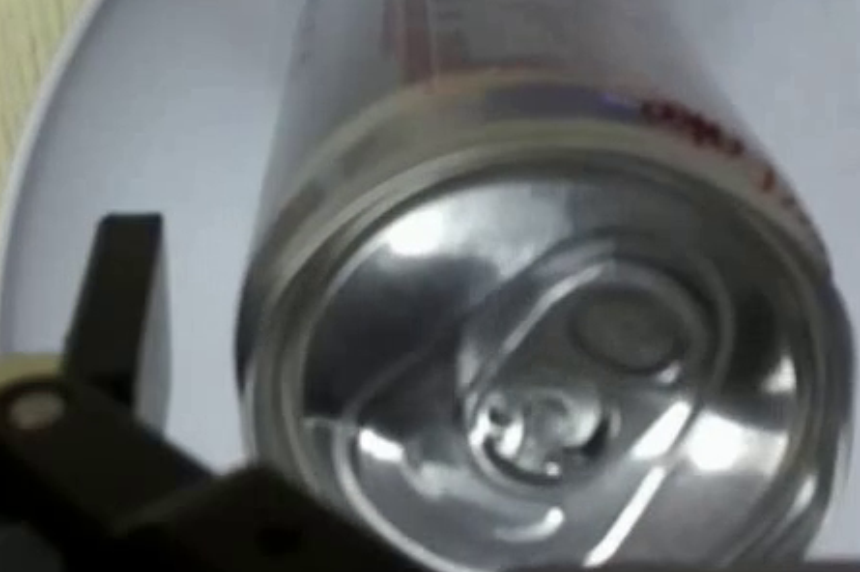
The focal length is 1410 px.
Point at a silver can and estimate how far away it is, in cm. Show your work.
Position in the image: (547, 339)
Edge pixels: (254, 252), (801, 206)
Size in pixels = √((801 - 254)² + (252 - 206)²) = 549 px
Actual size ≈ 4.8 cm
Depth = focal length · actual size / size in pixels = 1410 · 4.8 / 549 = 12.3 cm
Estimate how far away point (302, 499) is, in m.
0.095
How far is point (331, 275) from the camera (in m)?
0.121
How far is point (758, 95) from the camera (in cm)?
22.4
